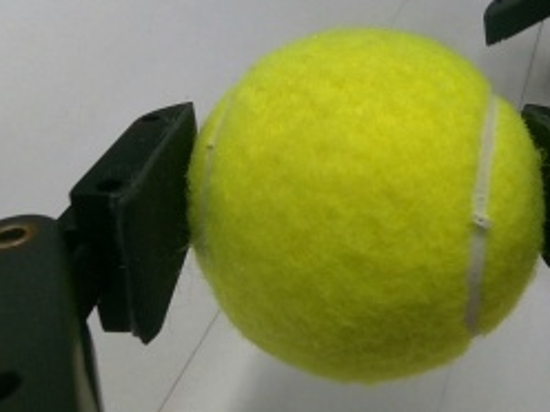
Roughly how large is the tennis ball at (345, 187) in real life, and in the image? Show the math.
True size ≈ 5.2 cm
Edge pixels: (241, 83), (488, 330)
Size in the image = √((488 - 241)² + (330 - 83)²) = 349 px
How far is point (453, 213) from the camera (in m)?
0.061
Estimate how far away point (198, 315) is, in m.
0.183
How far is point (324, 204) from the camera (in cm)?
6.1
